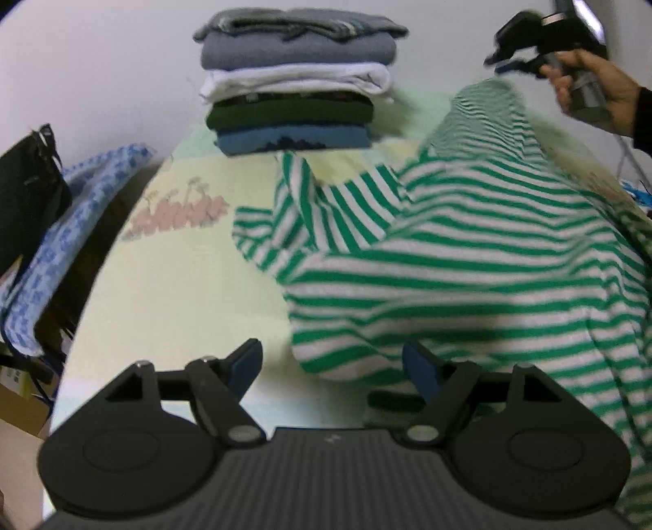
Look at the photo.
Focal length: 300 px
Q: How far off is the striped shirt seen at (468,261) from whoever took this picture?
A: 22.3 centimetres
Q: How far off is the spot at (272,310) from whoever took this picture?
A: 21.5 centimetres
Q: How far off is the spot at (110,360) from whoever took this picture?
A: 18.5 centimetres
Q: How far off is the spot at (274,504) from whoever took this picture?
A: 4.0 centimetres
Q: How far off is the spot at (282,256) from whoever took this picture?
A: 22.8 centimetres
